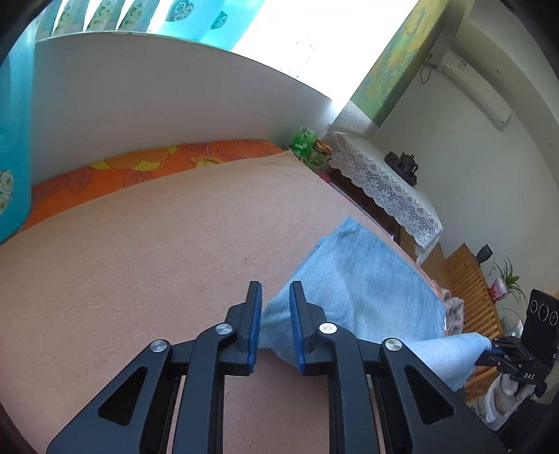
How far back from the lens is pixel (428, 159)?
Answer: 158.0 cm
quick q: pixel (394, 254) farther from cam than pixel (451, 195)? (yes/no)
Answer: no
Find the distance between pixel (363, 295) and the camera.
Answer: 20.6 cm
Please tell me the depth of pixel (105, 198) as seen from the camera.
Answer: 18.5 cm
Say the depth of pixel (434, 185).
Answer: 161.7 cm
